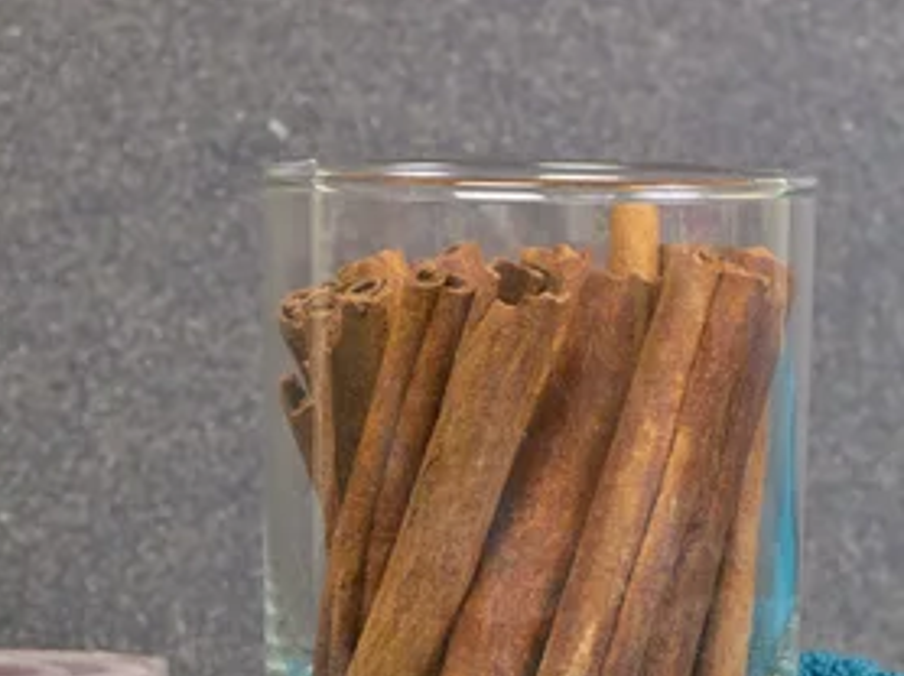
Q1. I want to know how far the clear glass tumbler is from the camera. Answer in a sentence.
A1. The range from the camera to the clear glass tumbler is 687 mm.

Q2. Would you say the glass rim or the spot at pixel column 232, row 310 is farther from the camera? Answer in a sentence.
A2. Checking the glass rim against the spot at pixel column 232, row 310, the farther from the camera turns out to be the spot at pixel column 232, row 310.

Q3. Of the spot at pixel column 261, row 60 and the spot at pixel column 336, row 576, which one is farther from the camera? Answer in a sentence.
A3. Looking at the spot at pixel column 336, row 576 and the spot at pixel column 261, row 60, the one further back is the spot at pixel column 261, row 60.

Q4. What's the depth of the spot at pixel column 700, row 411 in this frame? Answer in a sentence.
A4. In camera coordinates, the spot at pixel column 700, row 411 has a depth of 692 mm.

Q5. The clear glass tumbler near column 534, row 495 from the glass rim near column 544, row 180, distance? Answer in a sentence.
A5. The vector from the clear glass tumbler near column 534, row 495 to the glass rim near column 544, row 180 has a length of 49 mm.

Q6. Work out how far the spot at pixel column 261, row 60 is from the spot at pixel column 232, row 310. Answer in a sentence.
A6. As the crow flies, the spot at pixel column 261, row 60 to the spot at pixel column 232, row 310 is 46 mm.

